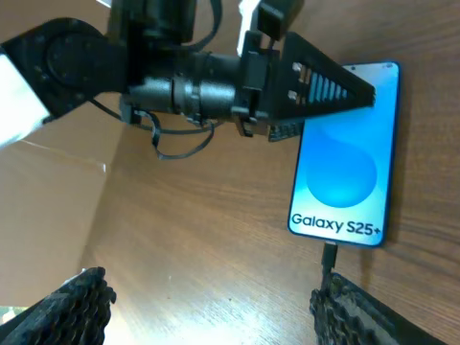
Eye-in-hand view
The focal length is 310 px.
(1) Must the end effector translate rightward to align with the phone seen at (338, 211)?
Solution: Yes
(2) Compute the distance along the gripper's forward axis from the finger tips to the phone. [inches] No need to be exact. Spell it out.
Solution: Six inches
